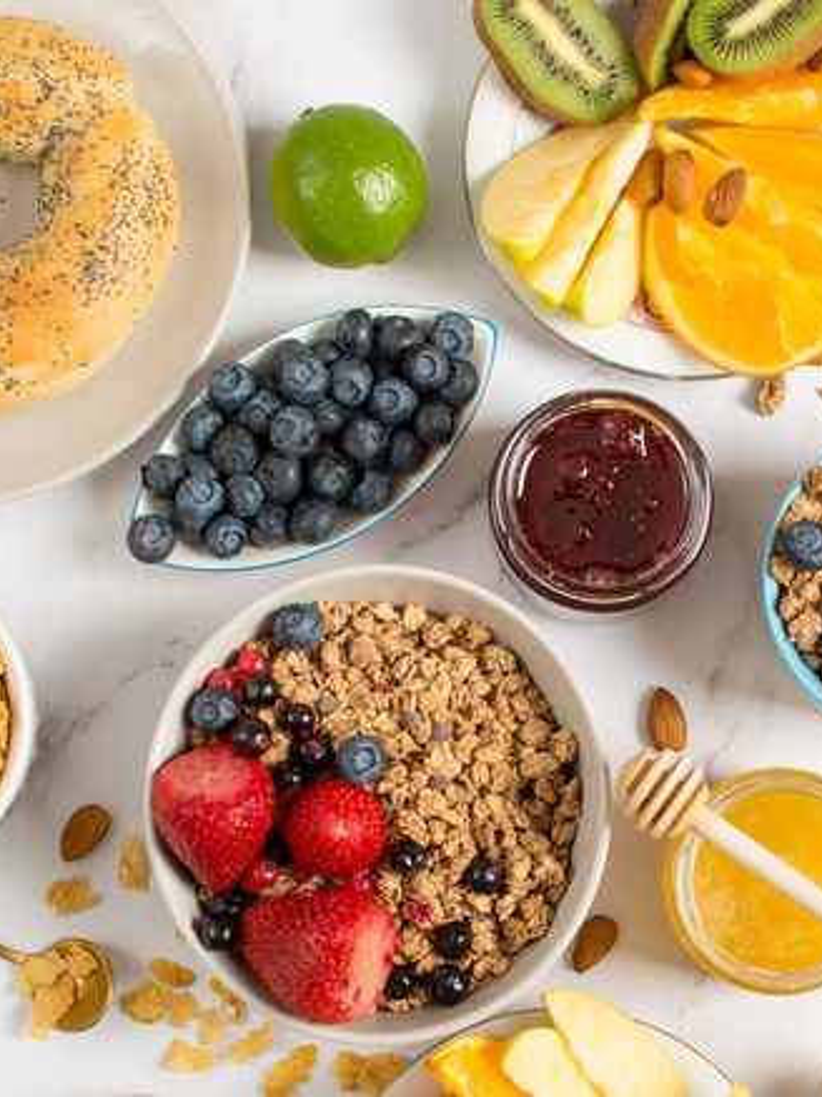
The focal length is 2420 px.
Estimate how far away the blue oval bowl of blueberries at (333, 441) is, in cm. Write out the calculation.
Edges: (127, 532), (495, 347)
True size ≈ 12.2 cm
Size in pixels = √((495 - 127)² + (532 - 347)²) = 412 px
Distance from the camera = focal length × true size / size in pixels = 2420 × 12.2 / 412 = 71.7 cm
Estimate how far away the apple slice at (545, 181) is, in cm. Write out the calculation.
Edges: (623, 115), (514, 265)
True size ≈ 5.5 cm
Size in pixels = √((623 - 514)² + (265 - 115)²) = 185 px
Distance from the camera = focal length × true size / size in pixels = 2420 × 5.5 / 185 = 71.9 cm
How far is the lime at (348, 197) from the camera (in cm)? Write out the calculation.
Edges: (348, 103), (348, 269)
True size ≈ 4.9 cm
Size in pixels = 269 - 103 = 166 px
Distance from the camera = focal length × true size / size in pixels = 2420 × 4.9 / 166 = 71.4 cm
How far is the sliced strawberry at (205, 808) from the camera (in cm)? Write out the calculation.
Edges: (214, 744), (214, 892)
True size ≈ 4.2 cm
Size in pixels = 892 - 744 = 148 px
Distance from the camera = focal length × true size / size in pixels = 2420 × 4.2 / 148 = 68.7 cm
